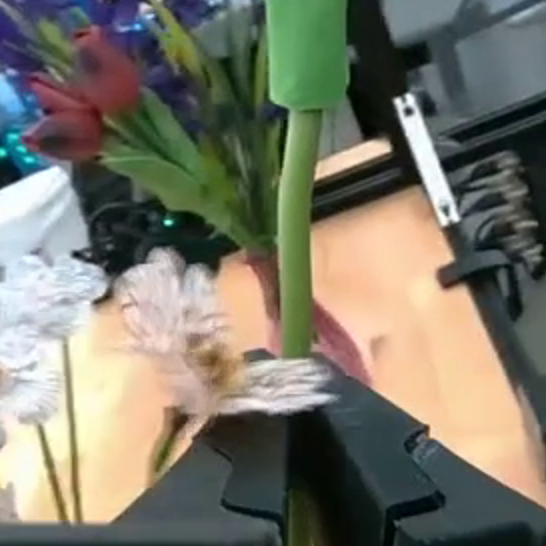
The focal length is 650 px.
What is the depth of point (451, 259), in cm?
64.1
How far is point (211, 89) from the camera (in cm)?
39.9
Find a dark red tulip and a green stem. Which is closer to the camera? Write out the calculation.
Dark red tulip: at (109, 81), depth: about 37.5 cm
Green stem: at (73, 459), depth: about 60.4 cm
Compare the depths: 37.5 < 60.4
Answer: dark red tulip
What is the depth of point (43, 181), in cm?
279.1
